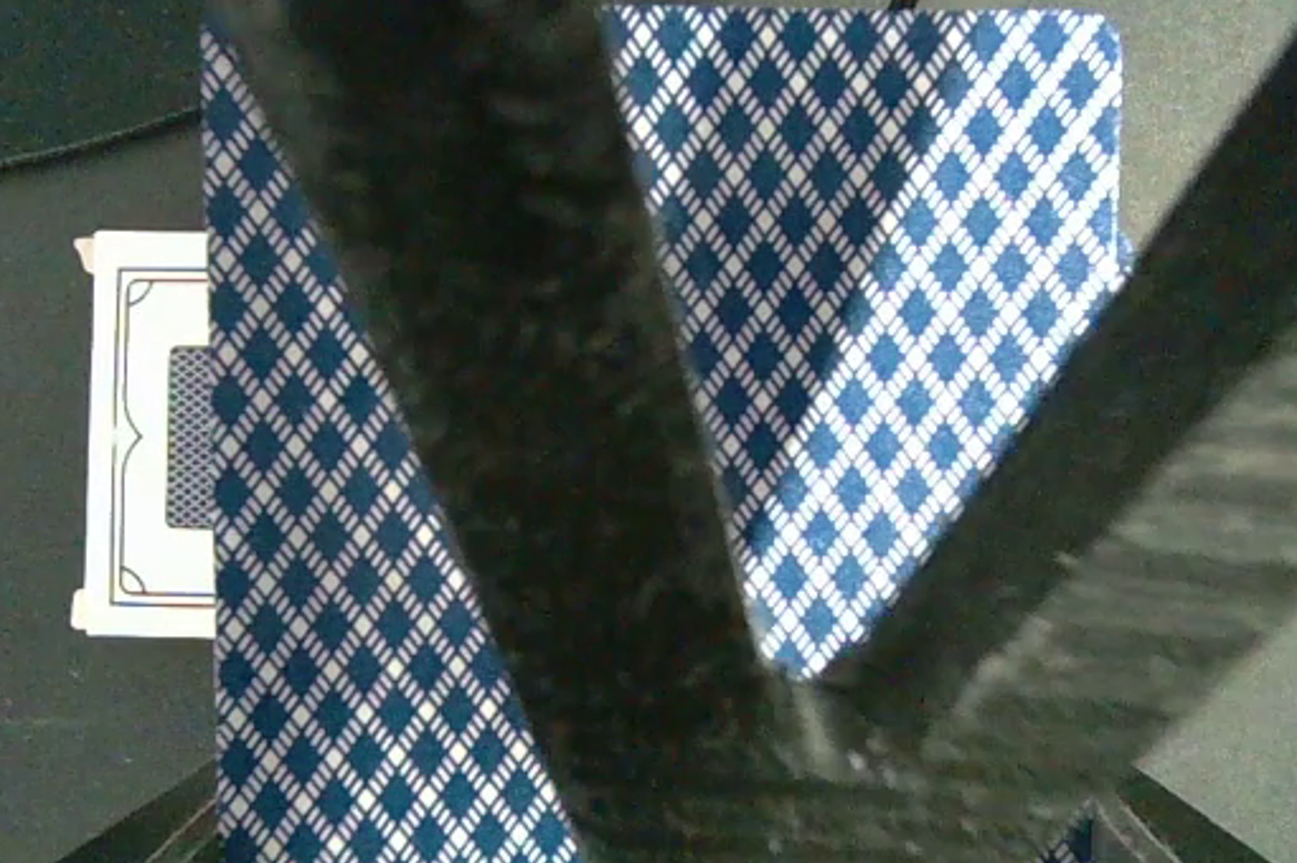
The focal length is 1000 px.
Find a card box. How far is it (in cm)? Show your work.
Pixel: (151, 437)
Endpoints: (143, 232), (143, 635)
Size in pixels = 635 - 232 = 403 px
True size ≈ 6.4 cm
Distance = focal length · true size / size in pixels = 1000 · 6.4 / 403 = 15.9 cm
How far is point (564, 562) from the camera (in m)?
0.037
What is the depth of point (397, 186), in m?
0.030
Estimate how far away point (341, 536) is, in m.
0.066
